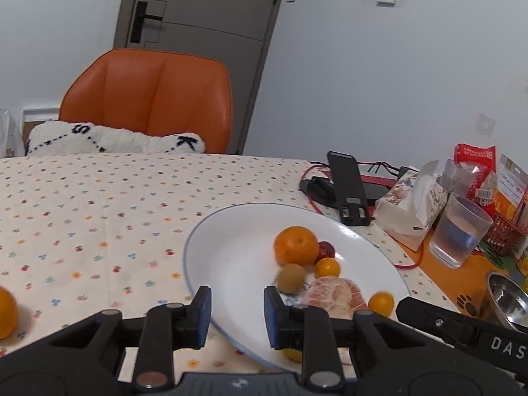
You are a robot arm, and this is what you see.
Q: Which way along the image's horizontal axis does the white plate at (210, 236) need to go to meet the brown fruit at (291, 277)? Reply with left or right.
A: right
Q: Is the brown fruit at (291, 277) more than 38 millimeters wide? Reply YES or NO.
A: NO
